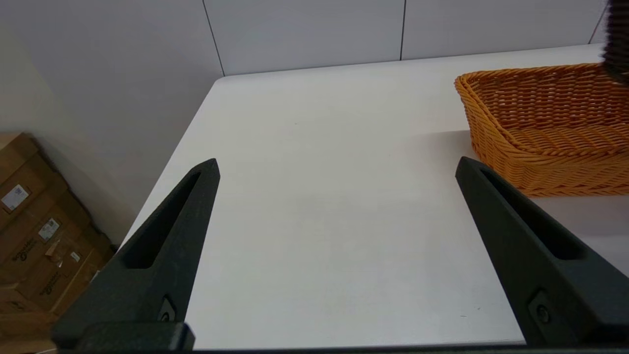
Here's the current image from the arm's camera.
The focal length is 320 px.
What distance separates the spot at (574,116) from the camera?
17.7 inches.

What distance separates the spot at (110,270) from the camera?
2.8 inches.

What distance separates the spot at (300,308) from the camera?
11.5 inches.

What distance separates the spot at (100,172) from the camera?
35.5 inches.

What distance separates the spot at (313,298) from the camera?
11.7 inches.

What distance separates the spot at (11,118) from the camera?
31.1 inches.

For this image, determine the depth of the spot at (270,337).
10.7 inches.

